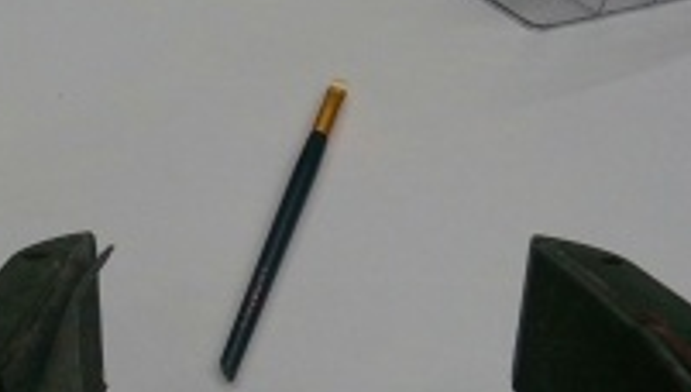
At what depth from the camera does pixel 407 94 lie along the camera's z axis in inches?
12.35

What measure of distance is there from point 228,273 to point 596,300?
142 millimetres

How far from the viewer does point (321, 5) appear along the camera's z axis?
0.366m

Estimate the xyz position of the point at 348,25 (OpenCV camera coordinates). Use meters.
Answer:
(0.000, -0.077, 0.353)

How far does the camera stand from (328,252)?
9.06 inches

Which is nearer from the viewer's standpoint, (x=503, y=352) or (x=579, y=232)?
(x=503, y=352)

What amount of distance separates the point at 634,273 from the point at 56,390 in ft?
0.227

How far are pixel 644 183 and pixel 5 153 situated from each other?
228 millimetres

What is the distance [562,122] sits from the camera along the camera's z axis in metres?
0.318

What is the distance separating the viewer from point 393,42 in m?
0.348

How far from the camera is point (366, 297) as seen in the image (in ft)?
0.716

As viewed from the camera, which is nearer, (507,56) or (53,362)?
(53,362)

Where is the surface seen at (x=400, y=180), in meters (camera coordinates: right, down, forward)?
(0.018, -0.005, 0.267)

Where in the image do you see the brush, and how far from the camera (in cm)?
(280,235), 22.7 cm

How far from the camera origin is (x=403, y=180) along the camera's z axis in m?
0.267

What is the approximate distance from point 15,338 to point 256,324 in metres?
0.133

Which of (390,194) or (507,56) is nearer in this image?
(390,194)

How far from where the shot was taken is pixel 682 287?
0.248 m
